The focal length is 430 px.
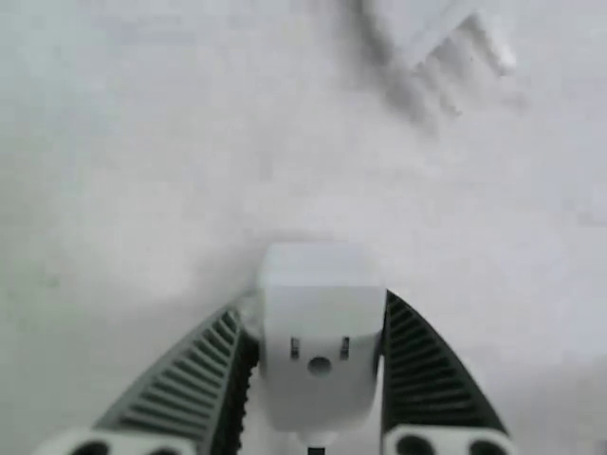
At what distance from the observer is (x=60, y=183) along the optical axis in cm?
12.3

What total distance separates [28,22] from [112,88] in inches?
0.92

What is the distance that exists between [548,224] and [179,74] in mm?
119

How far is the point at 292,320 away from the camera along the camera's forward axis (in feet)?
0.335

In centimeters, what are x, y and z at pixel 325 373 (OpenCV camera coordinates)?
(0.8, 3.7, 10.7)

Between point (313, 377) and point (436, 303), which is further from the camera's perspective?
point (436, 303)

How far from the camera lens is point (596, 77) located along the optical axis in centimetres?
11.6

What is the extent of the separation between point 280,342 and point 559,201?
3.77 inches

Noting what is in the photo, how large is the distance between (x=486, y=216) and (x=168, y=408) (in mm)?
105

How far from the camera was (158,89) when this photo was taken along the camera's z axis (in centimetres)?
11.3

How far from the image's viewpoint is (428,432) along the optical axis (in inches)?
2.99

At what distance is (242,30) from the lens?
109 millimetres

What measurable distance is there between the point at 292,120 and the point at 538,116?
2.68 inches

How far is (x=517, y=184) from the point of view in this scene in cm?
12.9

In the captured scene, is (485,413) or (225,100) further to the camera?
(225,100)

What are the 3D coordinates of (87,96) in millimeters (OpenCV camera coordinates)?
(-54, -33, 113)

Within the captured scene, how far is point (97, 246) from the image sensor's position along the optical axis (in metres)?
0.131

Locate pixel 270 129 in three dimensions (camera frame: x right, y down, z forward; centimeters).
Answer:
(-0.7, -2.6, 12.0)

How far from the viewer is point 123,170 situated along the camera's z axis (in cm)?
12.2

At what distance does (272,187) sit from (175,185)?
0.092 feet
